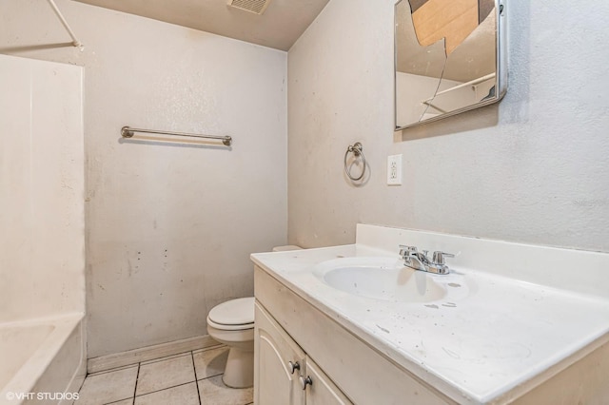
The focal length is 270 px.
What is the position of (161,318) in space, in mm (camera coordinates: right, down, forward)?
(-942, 766, 1782)

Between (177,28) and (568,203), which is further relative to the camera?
(177,28)

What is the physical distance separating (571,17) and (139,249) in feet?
7.03

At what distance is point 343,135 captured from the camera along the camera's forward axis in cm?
147

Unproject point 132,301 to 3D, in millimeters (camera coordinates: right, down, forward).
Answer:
(-1087, 629, 1716)

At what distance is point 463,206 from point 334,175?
776mm

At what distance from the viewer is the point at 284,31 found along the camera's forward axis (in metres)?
1.87

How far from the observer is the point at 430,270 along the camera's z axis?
32.6 inches

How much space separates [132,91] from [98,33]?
0.36m

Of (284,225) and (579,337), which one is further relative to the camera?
(284,225)

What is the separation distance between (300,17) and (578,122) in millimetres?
1615

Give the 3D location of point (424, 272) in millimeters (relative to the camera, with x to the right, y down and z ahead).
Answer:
(370, 215, 833)

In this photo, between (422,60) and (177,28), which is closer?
(422,60)

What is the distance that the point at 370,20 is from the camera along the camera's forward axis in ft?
4.17

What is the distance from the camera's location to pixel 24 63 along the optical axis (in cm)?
144

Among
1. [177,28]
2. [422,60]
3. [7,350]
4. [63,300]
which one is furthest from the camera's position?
[177,28]

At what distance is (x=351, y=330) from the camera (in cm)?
50

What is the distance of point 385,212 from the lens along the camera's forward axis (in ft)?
3.91

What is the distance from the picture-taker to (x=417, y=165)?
1.05 meters

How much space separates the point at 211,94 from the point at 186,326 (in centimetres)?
161

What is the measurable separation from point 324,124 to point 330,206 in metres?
0.51

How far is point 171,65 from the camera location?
1.80 metres

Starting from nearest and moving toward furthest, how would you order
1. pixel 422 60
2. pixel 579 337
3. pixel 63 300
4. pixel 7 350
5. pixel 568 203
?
pixel 579 337
pixel 568 203
pixel 422 60
pixel 7 350
pixel 63 300
